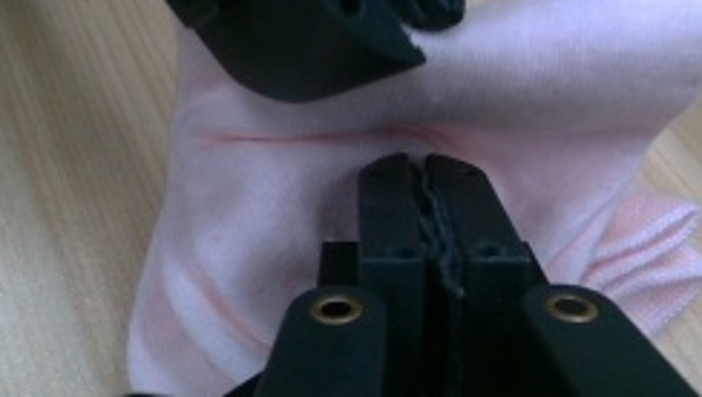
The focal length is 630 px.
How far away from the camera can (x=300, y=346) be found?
57 millimetres

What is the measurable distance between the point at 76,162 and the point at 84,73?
0.066 ft

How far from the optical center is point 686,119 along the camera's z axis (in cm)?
14.3

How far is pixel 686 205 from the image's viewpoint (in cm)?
13.1

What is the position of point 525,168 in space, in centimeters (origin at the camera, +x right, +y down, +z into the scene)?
(2.7, -0.5, 9.5)

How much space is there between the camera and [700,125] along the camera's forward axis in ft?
0.467

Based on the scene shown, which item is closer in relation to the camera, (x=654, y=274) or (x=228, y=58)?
(x=228, y=58)

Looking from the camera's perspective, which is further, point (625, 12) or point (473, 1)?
point (473, 1)

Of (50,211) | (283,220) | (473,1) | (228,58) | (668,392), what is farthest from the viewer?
(473,1)

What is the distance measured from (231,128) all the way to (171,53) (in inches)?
1.78

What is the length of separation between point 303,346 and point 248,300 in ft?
0.121

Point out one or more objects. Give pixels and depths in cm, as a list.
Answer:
- sock [562,79]: 7.6 cm

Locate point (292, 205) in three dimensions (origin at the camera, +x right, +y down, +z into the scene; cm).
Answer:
(-0.9, 0.1, 9.5)

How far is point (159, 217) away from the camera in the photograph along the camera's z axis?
0.115 m

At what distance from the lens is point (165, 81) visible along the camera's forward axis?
0.128 m

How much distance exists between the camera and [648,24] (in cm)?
7.4

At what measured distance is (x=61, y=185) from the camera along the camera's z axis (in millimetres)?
117

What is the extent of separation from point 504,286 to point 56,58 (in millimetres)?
105
